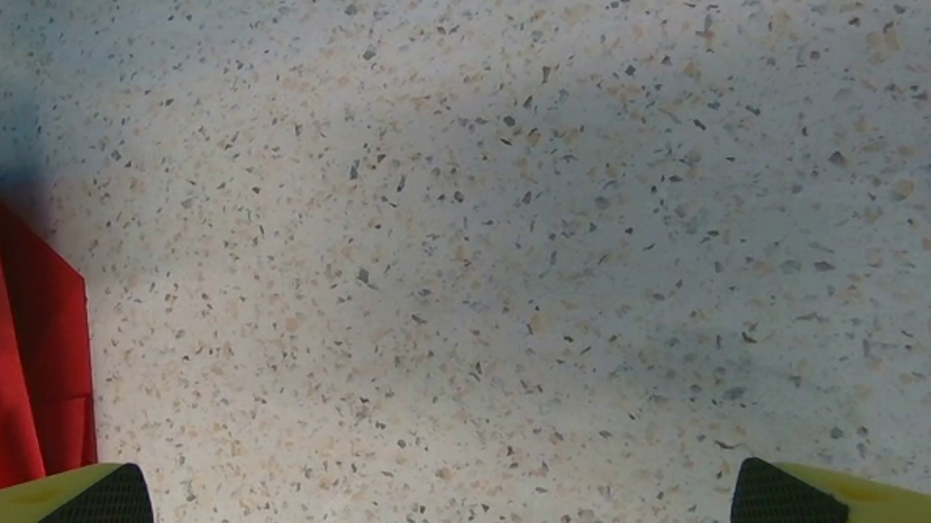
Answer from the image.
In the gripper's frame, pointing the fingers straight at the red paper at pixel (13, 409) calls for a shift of 5.7 inches to the left and 2.5 inches down.
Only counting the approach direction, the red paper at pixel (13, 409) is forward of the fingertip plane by 3.8 inches.
